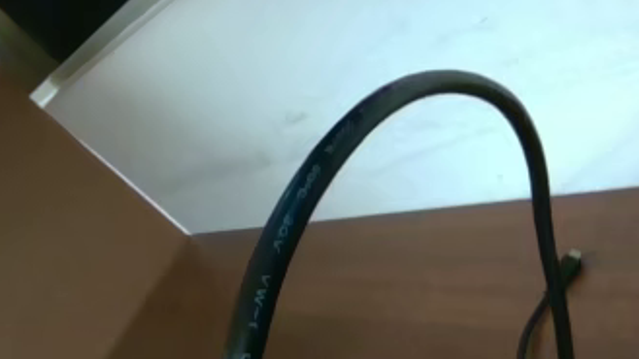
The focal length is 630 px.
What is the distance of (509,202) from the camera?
0.66 m

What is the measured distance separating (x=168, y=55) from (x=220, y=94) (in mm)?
80

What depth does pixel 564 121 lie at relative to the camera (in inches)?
21.77

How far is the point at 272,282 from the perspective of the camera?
0.09m

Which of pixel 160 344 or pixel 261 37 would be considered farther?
pixel 160 344

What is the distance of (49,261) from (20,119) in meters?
0.25

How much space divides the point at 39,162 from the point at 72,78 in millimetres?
192

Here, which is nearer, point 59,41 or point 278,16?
point 278,16

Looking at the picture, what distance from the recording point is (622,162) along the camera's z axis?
1.831ft

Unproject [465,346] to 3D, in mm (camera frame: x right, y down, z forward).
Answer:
(123, 144, 563)

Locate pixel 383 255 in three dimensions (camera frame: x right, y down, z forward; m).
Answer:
(0.070, 0.086, 0.736)

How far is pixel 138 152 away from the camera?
1.02 m

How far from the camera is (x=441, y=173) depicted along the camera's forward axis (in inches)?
26.86

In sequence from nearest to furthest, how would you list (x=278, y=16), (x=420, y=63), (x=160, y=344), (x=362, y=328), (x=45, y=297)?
1. (x=420, y=63)
2. (x=278, y=16)
3. (x=362, y=328)
4. (x=160, y=344)
5. (x=45, y=297)

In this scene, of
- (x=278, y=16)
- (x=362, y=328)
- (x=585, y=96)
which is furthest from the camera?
(x=362, y=328)

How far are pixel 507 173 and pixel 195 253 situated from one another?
0.62 metres

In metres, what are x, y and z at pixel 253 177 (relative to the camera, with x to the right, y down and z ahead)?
(-0.096, -0.003, 0.892)

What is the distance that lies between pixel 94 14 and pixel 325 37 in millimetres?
474

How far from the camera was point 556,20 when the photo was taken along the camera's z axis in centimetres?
48.3

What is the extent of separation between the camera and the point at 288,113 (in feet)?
2.40

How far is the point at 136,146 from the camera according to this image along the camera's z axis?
1000 mm

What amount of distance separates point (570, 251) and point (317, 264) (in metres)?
0.33
